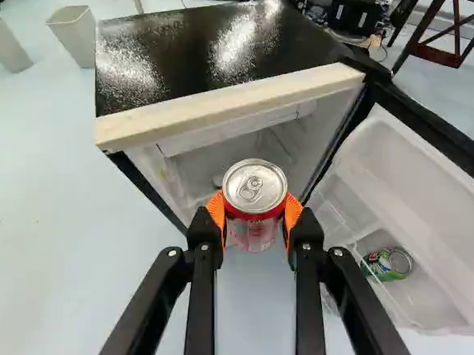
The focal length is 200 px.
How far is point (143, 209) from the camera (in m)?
1.020
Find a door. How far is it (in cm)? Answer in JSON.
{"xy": [447, 208], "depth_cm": 32.6}
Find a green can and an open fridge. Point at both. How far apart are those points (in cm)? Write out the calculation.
Green can: at (389, 264), depth ≈ 42.4 cm
Open fridge: at (225, 47), depth ≈ 38.7 cm
Difference across the image ≈ 56.4 cm
Depth difference = 42.4 − 38.7 = 3.7 cm
Distance = √(difference across the image² + depth difference²) = √(56.4² + 3.7²) = 56.5 cm
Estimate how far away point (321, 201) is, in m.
0.547
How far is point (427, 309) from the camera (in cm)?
39.1
